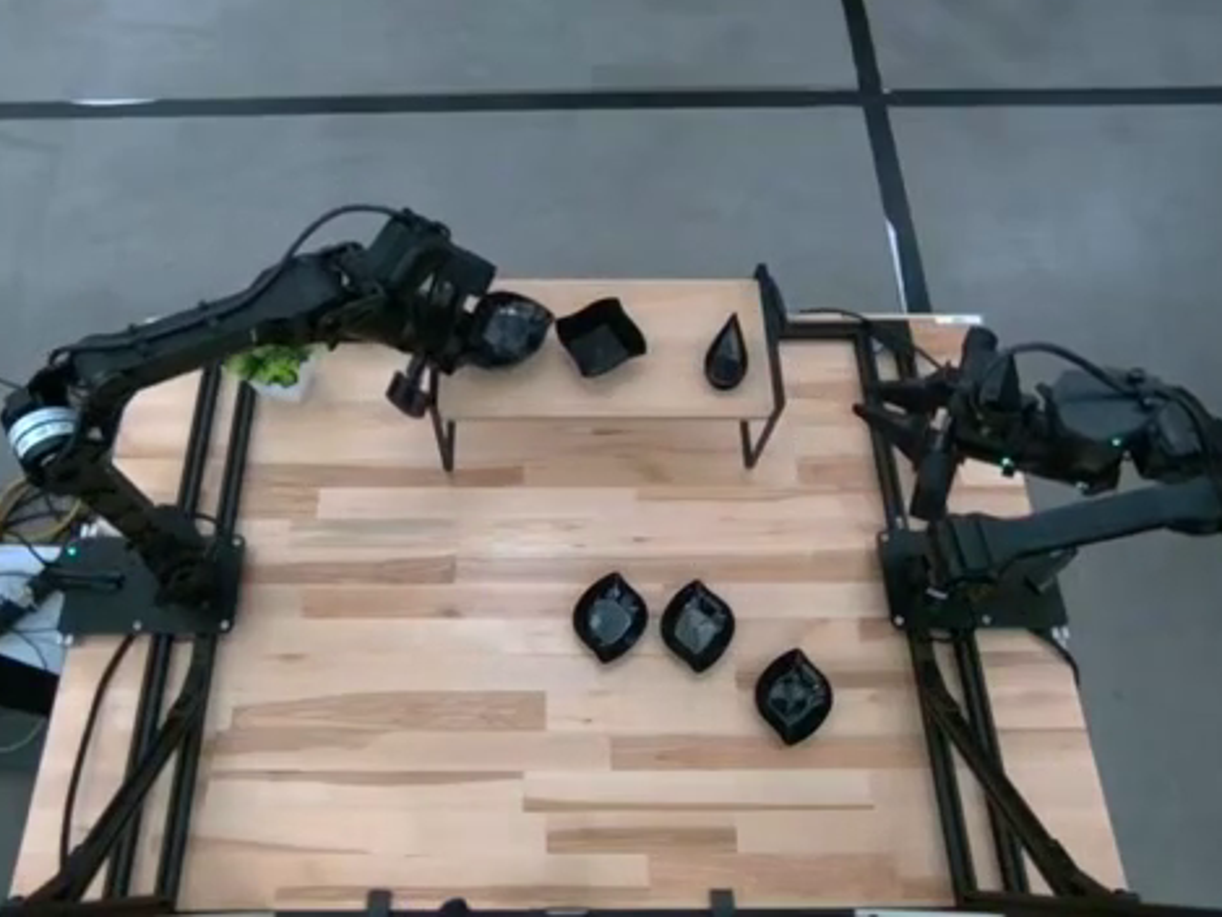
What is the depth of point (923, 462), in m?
0.69
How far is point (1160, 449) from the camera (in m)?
0.64
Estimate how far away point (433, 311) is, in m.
0.86
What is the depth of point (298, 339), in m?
0.75
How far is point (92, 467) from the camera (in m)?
0.70
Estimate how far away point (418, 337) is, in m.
0.85
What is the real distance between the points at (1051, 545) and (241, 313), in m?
0.85
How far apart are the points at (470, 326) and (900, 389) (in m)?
0.44
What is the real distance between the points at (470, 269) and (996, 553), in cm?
63.2
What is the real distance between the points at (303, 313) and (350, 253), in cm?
8.9
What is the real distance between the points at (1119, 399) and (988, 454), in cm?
11.8
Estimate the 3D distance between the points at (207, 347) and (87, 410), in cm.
10.5
